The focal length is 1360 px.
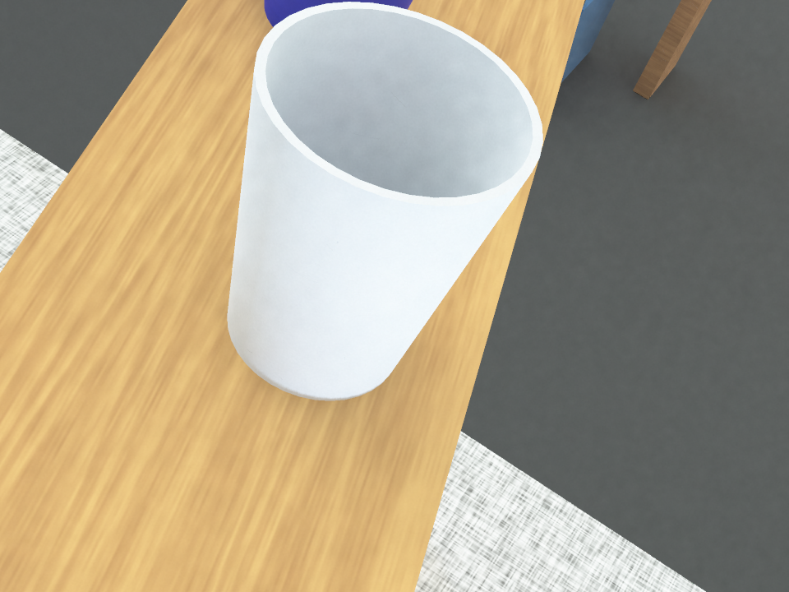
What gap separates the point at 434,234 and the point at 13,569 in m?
0.142

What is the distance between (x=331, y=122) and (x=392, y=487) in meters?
0.113

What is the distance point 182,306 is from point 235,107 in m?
0.102

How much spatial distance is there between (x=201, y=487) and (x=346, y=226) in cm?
9.2

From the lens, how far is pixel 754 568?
2120 mm

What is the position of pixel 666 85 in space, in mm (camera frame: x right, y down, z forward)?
(586, -453, 2930)

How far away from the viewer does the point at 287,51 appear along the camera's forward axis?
0.385 meters

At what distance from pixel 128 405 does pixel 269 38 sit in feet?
0.381

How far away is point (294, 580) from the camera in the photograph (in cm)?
38.0

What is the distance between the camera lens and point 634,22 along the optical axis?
305.7 cm

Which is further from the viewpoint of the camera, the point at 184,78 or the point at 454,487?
the point at 454,487

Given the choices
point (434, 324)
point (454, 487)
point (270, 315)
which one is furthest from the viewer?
point (454, 487)

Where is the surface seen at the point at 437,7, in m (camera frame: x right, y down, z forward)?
(0.018, -0.123, 0.584)

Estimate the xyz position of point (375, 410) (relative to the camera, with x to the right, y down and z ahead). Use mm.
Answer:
(-6, 36, 429)

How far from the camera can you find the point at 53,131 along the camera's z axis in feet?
7.583

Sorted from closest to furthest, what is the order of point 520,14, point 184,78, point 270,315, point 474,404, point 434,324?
1. point 270,315
2. point 434,324
3. point 184,78
4. point 520,14
5. point 474,404

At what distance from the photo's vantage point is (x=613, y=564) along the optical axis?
102.3cm

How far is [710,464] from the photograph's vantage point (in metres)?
2.237

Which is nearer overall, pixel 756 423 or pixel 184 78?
pixel 184 78

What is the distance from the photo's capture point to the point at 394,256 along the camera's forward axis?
36.4 centimetres

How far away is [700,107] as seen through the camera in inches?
114.60

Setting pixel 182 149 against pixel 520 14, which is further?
pixel 520 14

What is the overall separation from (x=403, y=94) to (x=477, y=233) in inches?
2.59
